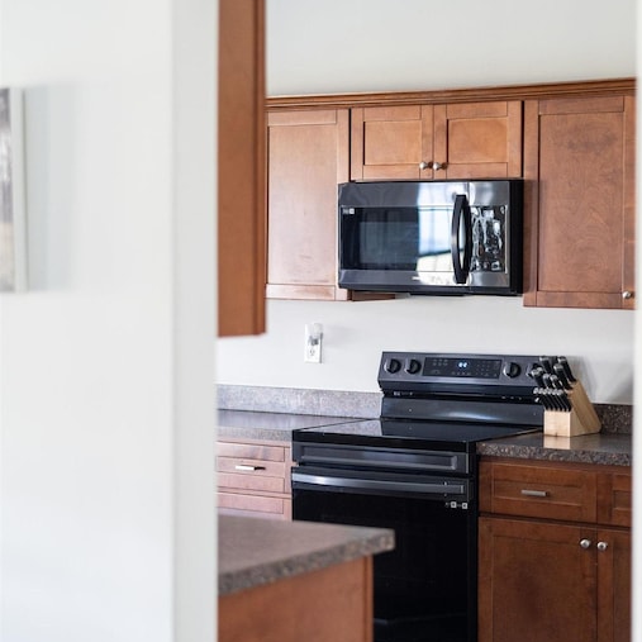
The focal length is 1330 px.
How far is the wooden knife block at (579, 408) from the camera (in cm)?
470.7
